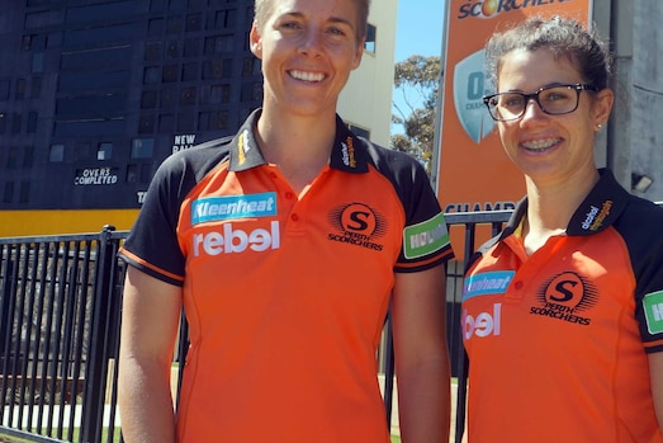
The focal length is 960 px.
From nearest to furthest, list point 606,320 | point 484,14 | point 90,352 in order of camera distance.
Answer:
point 606,320 < point 90,352 < point 484,14

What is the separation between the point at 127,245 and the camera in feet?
6.70

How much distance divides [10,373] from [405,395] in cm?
424

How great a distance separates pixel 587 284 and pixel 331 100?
2.15ft

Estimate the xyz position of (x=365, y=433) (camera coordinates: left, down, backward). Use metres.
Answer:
(-0.07, 0.42, -1.90)

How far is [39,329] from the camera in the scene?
530 centimetres

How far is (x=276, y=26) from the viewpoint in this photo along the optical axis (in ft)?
6.47

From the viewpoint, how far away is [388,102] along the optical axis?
66.6ft

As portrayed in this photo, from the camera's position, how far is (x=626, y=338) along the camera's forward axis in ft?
5.68

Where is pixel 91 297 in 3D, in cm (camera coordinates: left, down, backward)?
(123, 39, -494)

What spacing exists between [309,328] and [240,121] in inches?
537

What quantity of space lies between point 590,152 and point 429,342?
52 cm

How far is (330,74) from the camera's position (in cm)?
199

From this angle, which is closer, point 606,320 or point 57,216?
point 606,320

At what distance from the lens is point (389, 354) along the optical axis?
344 centimetres

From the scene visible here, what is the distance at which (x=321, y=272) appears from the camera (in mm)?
1900

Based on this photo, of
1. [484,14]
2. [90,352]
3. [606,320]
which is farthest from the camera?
[484,14]

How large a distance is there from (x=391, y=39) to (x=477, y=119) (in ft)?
20.0

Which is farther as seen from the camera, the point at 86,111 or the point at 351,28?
the point at 86,111

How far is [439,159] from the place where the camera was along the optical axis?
14818 millimetres

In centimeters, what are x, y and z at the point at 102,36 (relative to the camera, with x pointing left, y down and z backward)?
(416, -336, -1730)

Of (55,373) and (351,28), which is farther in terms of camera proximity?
(55,373)

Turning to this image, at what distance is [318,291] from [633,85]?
13172 millimetres
